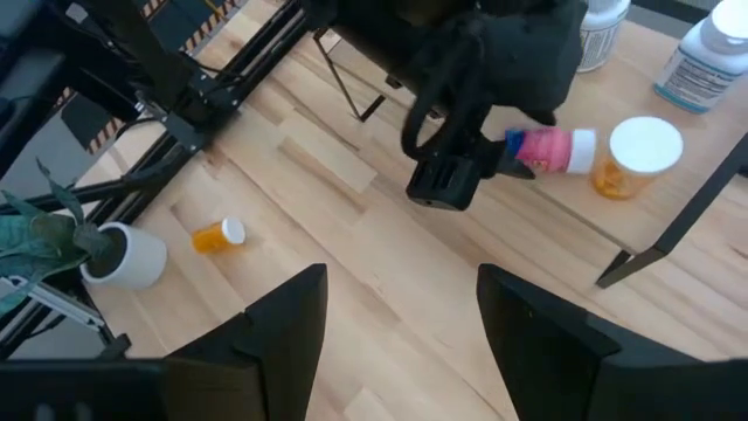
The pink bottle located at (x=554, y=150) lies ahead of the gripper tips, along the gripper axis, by 225 millimeters.
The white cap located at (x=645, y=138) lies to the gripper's right.
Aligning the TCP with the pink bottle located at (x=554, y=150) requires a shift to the right.
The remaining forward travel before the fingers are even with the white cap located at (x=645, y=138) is 179 millimeters.
